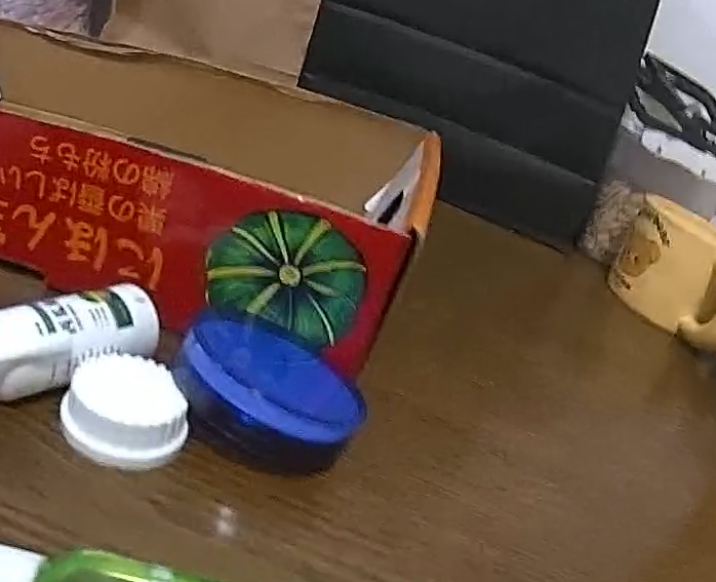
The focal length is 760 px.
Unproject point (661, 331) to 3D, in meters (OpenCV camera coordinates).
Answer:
(0.230, 0.022, 0.543)

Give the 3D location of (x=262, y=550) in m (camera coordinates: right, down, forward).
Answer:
(-0.026, 0.074, 0.208)

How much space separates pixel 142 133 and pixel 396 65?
0.222 m

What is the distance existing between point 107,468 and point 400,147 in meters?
0.324

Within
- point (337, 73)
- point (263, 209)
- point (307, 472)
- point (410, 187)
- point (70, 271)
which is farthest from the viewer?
point (337, 73)

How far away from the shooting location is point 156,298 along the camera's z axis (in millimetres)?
292

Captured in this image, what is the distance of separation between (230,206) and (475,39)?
0.392 m

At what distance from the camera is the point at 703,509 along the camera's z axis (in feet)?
1.076

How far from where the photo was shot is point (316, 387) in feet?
0.845

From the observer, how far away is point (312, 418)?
0.785 feet

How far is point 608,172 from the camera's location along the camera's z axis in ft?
2.041

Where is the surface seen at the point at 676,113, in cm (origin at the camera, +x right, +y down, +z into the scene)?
(26.9, -15.2, 58.5)

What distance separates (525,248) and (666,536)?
330 millimetres

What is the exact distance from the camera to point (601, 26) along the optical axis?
1.859 ft

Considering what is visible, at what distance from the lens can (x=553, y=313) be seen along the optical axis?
48.2 centimetres

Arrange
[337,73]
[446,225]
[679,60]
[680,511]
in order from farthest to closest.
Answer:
[679,60], [337,73], [446,225], [680,511]

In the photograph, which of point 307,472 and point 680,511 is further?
point 680,511

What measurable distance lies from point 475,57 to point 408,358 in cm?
33.7

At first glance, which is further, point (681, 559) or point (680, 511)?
point (680, 511)

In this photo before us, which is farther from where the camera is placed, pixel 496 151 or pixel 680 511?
pixel 496 151

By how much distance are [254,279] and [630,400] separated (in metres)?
0.236

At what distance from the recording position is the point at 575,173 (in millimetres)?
609

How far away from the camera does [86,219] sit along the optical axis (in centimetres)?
28.2
